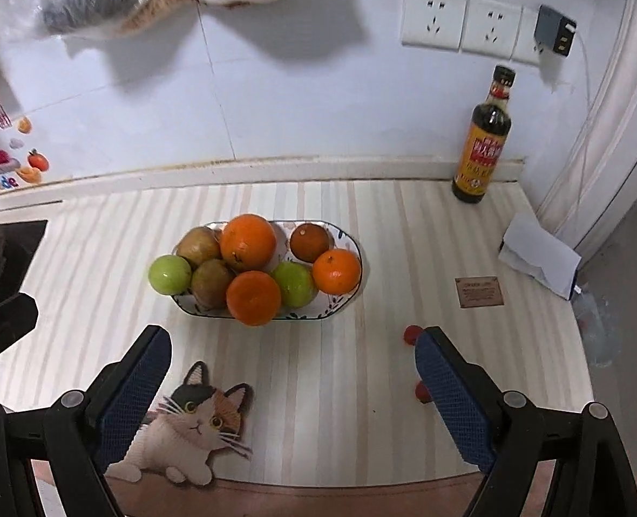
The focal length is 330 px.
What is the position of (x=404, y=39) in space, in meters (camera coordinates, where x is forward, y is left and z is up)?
(0.370, -0.123, 0.293)

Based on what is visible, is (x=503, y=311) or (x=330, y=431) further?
(x=503, y=311)

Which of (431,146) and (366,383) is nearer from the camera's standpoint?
(366,383)

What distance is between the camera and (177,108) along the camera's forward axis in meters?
0.456

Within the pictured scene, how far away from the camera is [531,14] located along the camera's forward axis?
303mm

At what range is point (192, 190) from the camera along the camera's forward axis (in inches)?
22.84

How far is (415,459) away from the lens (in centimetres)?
33.5

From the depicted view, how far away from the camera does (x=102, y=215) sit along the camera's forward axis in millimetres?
554

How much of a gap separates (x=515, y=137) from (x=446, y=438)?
506mm

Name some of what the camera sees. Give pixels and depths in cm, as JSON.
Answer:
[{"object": "green apple", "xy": [170, 274], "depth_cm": 39.7}, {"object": "sauce bottle", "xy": [483, 144], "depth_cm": 44.1}, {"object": "big orange", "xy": [249, 241], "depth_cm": 42.0}, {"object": "patterned oval bowl", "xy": [347, 299], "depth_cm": 42.5}, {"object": "cat-shaped mat", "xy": [187, 427], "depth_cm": 35.7}]

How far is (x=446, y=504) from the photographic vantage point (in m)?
0.297

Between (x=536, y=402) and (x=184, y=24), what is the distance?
2.298 ft

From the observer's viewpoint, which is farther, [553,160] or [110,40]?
[553,160]

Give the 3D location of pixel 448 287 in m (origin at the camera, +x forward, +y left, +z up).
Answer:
(0.461, -0.190, -0.044)

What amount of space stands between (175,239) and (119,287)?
125 mm

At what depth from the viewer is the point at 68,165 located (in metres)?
0.527

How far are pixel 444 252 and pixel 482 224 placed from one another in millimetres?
101

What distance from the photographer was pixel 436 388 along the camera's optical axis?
0.098 m
